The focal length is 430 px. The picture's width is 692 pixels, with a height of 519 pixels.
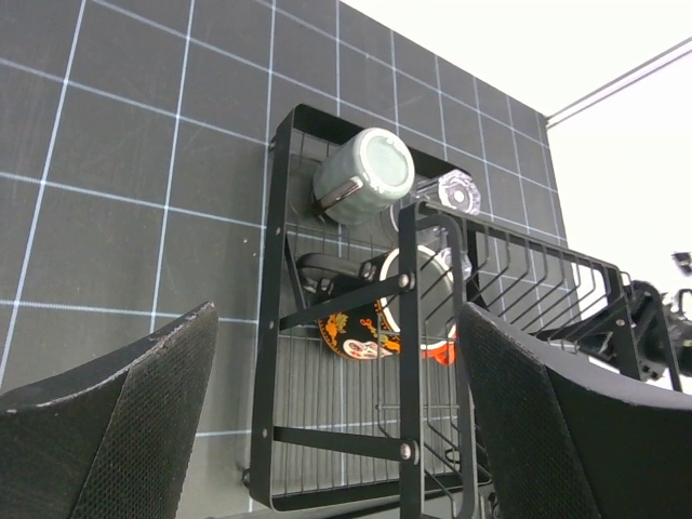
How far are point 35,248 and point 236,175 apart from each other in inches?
8.04

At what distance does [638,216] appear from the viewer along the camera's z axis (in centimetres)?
82.8

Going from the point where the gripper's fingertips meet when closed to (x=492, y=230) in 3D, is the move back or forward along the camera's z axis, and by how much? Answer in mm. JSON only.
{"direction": "forward", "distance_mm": 158}

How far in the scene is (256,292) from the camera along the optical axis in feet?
1.496

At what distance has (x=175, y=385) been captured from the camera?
109 millimetres

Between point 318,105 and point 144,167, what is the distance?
0.254m

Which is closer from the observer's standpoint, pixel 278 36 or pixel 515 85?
pixel 278 36

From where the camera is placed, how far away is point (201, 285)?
1.390 ft

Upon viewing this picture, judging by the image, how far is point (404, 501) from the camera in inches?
8.86

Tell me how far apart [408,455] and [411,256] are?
0.111 m

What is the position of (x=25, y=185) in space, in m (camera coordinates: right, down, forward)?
(-0.276, -0.066, 0.361)

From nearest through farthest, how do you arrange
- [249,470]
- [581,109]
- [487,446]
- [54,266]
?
[487,446]
[54,266]
[249,470]
[581,109]

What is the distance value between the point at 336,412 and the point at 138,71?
425mm

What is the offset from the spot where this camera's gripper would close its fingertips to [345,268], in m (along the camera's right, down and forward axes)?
(0.002, -0.012, 0.242)

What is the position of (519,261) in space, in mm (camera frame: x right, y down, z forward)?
(306, -1, 750)

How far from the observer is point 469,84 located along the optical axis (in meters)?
0.811

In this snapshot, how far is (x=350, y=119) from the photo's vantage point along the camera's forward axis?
60.3 centimetres

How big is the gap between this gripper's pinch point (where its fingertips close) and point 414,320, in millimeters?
108

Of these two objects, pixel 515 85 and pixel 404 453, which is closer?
pixel 404 453

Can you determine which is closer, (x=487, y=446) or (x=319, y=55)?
(x=487, y=446)

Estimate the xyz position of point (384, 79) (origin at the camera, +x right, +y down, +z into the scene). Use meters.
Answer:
(0.059, -0.289, 0.670)

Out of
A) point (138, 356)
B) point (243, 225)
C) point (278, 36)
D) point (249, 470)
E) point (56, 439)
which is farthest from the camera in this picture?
point (278, 36)

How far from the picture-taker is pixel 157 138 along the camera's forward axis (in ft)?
1.432

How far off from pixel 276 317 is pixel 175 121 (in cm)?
24.1

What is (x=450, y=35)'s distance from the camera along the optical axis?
754 mm

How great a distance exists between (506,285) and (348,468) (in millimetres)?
405

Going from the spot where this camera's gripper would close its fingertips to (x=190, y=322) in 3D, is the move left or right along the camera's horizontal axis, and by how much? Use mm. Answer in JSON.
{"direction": "left", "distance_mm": 42}
